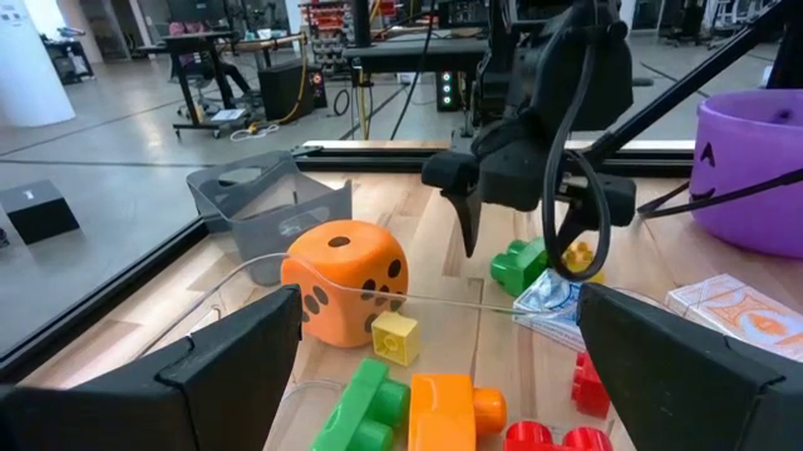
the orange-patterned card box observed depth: 32.3 centimeters
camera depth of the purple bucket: 36.7 centimeters
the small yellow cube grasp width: 3.6 centimeters
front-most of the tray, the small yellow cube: The small yellow cube
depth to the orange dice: 30.3 centimeters
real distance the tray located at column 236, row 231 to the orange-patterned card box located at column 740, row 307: 44.3 centimeters
